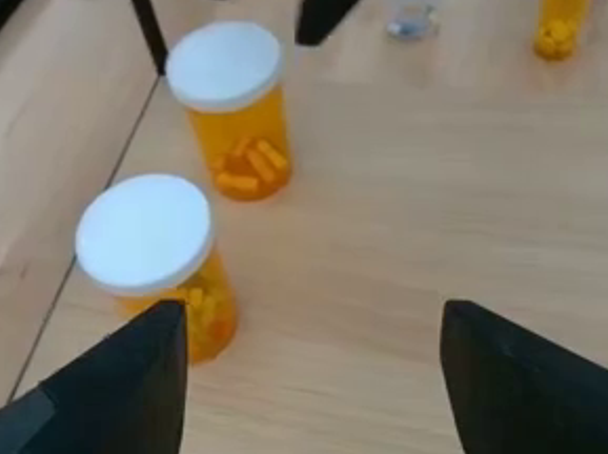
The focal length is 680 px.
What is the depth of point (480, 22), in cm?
41.4
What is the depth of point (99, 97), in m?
0.436
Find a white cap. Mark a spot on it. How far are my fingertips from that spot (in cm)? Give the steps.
Where the fingertips would meet: pixel (312, 337), depth ≈ 11.0 cm
White cap: pixel (144, 232), depth ≈ 22.0 cm
Forward = object depth - fingertip depth = 22.0 - 11.0 = 11.0 cm
Right of the fingertips ≈ -4.4 cm
Down from the fingertips ≈ -1.5 cm
Straight-line distance = sqrt(forward^2 + right^2 + down^2) = sqrt(11.0^2 + (-4.4)^2 + (-1.5)^2) = 11.9 cm
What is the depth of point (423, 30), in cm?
41.8
